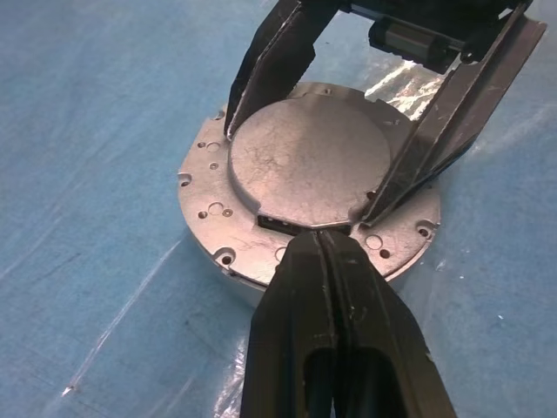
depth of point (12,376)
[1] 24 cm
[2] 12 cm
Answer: 2
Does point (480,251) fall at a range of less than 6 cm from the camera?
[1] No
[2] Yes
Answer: 1
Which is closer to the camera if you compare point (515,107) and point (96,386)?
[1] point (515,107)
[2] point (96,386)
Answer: 2
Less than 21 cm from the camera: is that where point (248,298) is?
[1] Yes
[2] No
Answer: 1
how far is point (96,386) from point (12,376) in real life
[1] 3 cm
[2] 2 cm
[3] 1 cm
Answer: 1
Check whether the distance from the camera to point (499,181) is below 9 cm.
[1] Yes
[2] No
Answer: 2
